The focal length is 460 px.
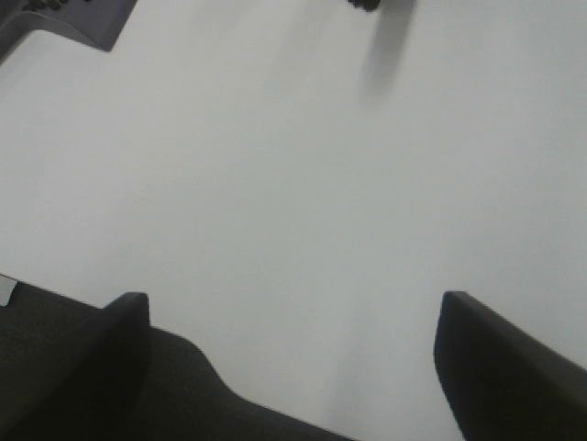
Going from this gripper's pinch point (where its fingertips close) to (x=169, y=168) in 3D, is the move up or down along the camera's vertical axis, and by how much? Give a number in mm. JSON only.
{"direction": "up", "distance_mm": 61}

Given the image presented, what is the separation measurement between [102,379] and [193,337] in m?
0.250

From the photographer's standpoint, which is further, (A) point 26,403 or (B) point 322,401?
(B) point 322,401

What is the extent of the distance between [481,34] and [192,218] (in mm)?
330

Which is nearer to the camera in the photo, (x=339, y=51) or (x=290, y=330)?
(x=290, y=330)

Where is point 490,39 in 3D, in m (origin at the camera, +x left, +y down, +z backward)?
(-0.191, -0.160, -0.450)

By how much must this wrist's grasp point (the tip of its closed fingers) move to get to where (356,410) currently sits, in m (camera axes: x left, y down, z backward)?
(-0.042, 0.108, -0.192)

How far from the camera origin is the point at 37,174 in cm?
38.2

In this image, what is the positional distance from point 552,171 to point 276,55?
0.871 feet

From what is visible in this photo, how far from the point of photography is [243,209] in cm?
37.3

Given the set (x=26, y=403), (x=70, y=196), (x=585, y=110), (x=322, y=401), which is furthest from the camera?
(x=585, y=110)

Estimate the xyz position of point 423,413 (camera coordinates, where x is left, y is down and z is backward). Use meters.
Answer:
(-0.087, 0.141, -0.312)

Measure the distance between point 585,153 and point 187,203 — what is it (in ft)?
1.117

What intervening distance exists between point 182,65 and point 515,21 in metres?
0.328

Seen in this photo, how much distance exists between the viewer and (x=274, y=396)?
31.6 centimetres

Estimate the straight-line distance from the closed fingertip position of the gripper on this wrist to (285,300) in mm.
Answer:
225

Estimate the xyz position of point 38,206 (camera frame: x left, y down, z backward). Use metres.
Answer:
(0.205, 0.002, -0.371)

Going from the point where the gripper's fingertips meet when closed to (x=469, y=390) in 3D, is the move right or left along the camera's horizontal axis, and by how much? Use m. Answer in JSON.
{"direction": "right", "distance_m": 0.039}

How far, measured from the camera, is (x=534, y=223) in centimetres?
37.0

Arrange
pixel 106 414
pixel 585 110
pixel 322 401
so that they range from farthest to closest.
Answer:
pixel 585 110
pixel 322 401
pixel 106 414

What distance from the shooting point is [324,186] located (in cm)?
38.2

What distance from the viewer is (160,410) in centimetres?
31.3

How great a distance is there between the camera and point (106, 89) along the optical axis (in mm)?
419

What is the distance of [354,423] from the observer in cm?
31.0

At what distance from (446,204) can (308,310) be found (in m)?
0.143

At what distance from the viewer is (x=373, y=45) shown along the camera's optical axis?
0.447 metres
